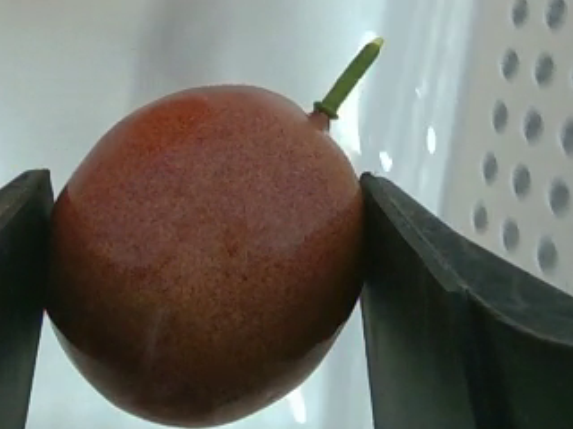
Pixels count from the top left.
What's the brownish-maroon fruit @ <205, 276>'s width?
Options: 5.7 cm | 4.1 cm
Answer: 5.7 cm
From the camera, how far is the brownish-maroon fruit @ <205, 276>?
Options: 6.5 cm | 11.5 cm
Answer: 11.5 cm
